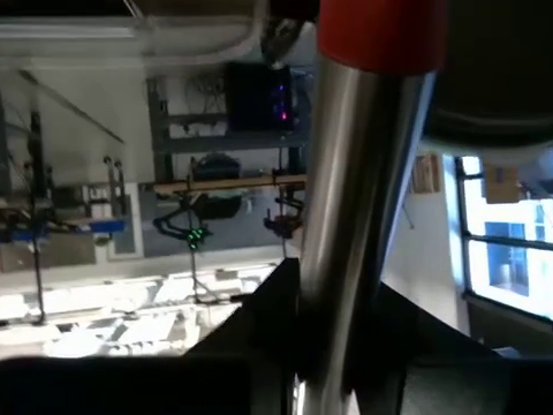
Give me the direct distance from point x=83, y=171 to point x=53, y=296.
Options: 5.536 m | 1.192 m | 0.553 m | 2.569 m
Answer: 1.192 m
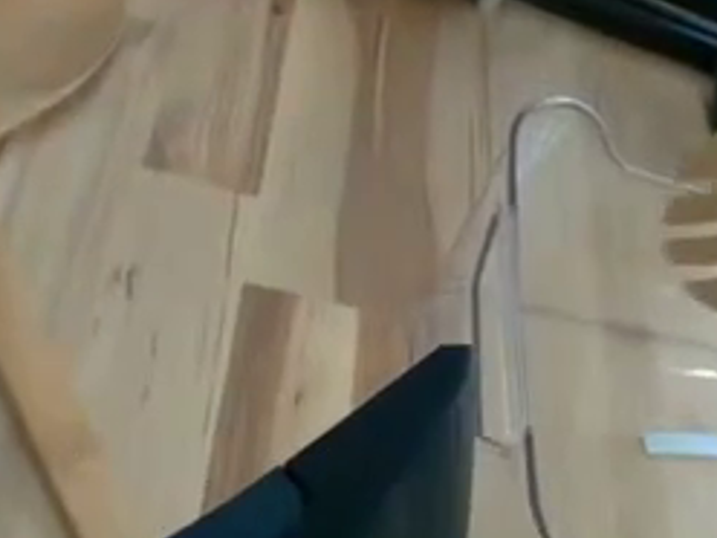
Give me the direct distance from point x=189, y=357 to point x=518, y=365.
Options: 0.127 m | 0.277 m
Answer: 0.127 m
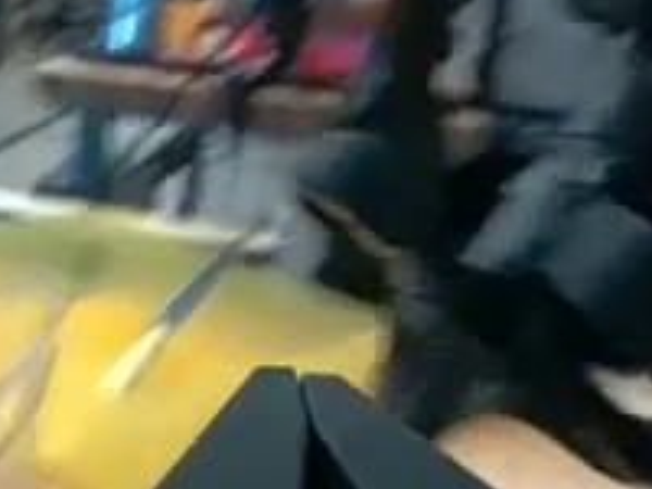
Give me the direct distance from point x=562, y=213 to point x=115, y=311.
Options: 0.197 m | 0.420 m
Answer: 0.420 m
